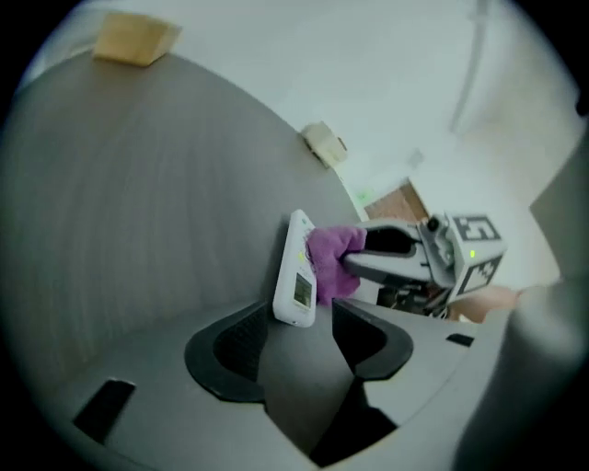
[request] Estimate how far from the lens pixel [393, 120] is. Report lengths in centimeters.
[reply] 66.3 cm.
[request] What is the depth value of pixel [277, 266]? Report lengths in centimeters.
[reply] 13.3 cm.
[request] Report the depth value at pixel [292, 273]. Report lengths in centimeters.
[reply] 11.3 cm.
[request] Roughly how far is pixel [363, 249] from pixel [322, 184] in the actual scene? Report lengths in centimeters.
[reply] 34.5 cm.
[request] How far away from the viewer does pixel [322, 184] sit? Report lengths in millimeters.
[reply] 436 mm.
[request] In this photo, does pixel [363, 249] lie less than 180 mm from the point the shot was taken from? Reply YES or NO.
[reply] YES.
